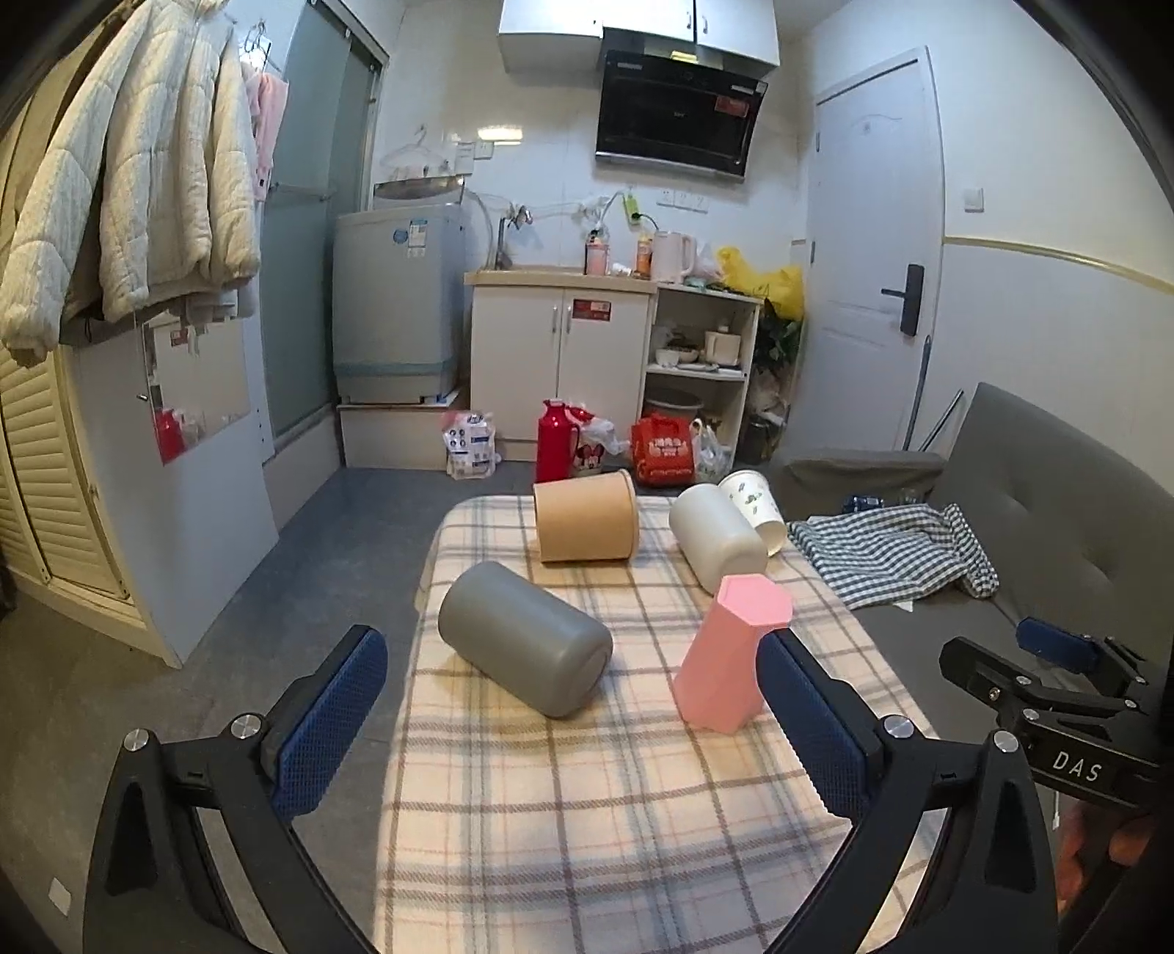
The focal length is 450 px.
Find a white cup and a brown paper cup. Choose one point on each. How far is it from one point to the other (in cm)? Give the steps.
White cup: pixel (748, 488), depth ≈ 47.2 cm
Brown paper cup: pixel (585, 518), depth ≈ 40.0 cm
Gap in the image plane ≈ 18.6 cm
Depth gap = 47.2 − 40.0 = 7.2 cm
Distance = √(gap in the image plane² + depth gap²) = √(18.6² + 7.2²) = 19.9 cm
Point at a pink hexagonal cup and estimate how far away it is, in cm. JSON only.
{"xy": [715, 687], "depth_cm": 25.7}
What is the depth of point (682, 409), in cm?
189.1
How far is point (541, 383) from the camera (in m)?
1.794
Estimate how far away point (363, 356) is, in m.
1.613
